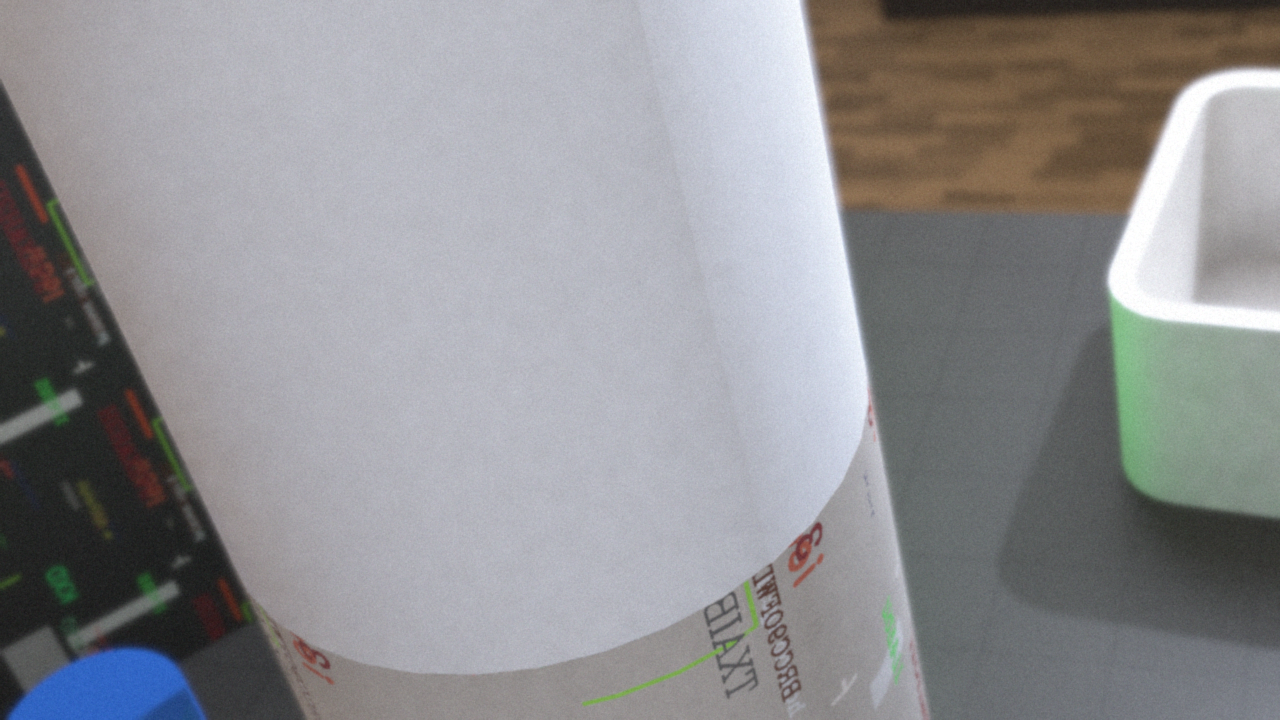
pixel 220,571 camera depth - 46 cm
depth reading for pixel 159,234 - 19 cm
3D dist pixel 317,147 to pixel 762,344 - 6 cm
